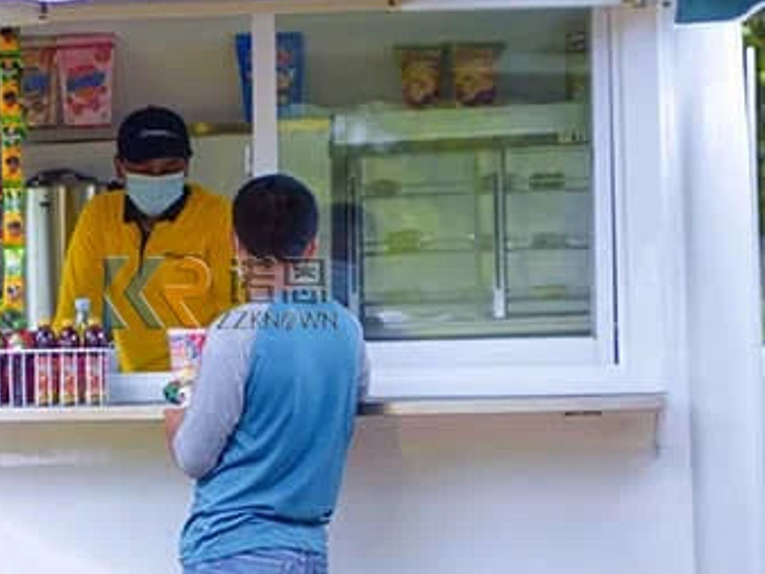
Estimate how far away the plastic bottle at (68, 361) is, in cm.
1051.8
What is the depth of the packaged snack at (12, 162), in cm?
1093.5
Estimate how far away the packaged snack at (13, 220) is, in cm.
1092.0
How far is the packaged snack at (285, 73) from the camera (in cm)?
1095.0
